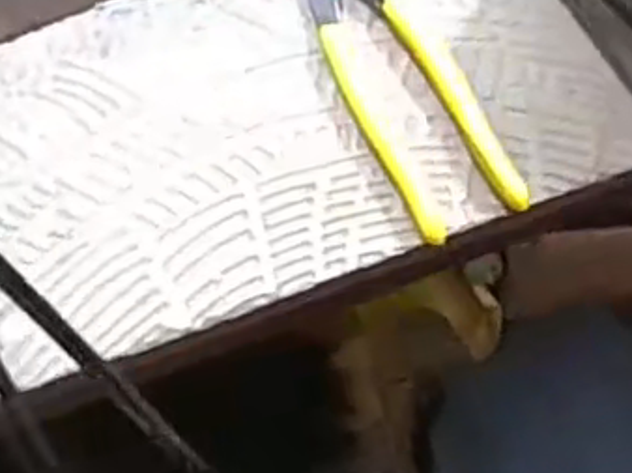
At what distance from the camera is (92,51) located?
18.71 inches

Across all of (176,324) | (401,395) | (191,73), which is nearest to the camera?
(176,324)

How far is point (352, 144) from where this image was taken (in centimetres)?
45.4

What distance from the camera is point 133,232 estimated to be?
43.7 cm

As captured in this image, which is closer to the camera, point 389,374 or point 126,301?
point 126,301

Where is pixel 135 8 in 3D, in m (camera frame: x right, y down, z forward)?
(-0.077, -0.098, 0.486)

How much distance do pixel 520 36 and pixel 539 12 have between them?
0.016 metres

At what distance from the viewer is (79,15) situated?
1.598ft

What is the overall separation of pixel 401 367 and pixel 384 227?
740 mm

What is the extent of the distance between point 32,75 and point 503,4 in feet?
0.663

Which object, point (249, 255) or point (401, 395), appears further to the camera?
point (401, 395)

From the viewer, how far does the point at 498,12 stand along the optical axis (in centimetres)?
48.6

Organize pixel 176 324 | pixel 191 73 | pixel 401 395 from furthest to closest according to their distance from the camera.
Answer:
pixel 401 395 → pixel 191 73 → pixel 176 324

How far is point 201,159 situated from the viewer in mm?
451

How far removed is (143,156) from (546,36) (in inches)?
7.05

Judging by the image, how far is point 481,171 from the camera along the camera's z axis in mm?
447

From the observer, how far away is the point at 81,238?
1.430 feet

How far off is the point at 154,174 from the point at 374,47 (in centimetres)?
10.8

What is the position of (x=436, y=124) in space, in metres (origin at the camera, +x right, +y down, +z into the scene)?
(0.049, -0.046, 0.459)

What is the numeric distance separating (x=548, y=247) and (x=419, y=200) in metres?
0.418

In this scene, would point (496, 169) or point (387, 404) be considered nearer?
point (496, 169)

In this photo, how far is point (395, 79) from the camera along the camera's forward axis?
470mm

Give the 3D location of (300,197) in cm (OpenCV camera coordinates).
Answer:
(-0.6, -1.5, 44.4)
